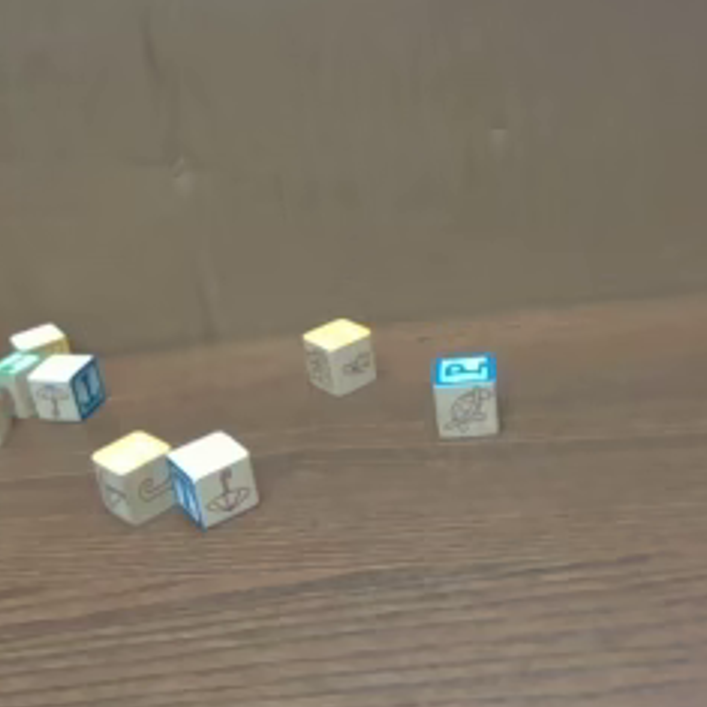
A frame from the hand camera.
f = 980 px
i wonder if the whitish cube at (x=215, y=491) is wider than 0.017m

Yes.

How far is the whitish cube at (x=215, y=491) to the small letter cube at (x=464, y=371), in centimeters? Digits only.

13.7

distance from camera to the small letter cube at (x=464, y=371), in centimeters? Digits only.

48.2

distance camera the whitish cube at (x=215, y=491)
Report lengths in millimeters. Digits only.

453

